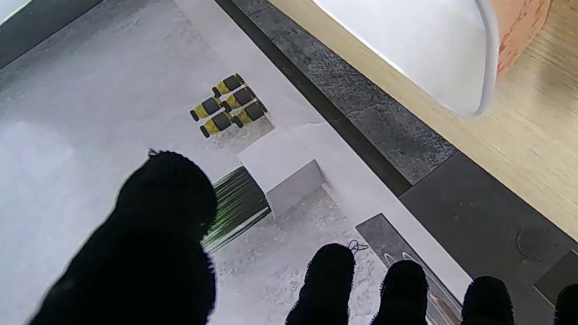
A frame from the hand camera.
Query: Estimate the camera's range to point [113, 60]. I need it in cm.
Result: That's 76 cm.
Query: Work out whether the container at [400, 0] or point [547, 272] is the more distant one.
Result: The more distant is point [547, 272].
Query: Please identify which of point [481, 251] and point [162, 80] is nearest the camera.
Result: Point [481, 251] is nearer.
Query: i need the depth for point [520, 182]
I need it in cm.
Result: Approximately 36 cm.
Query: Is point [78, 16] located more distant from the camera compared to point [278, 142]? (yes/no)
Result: yes
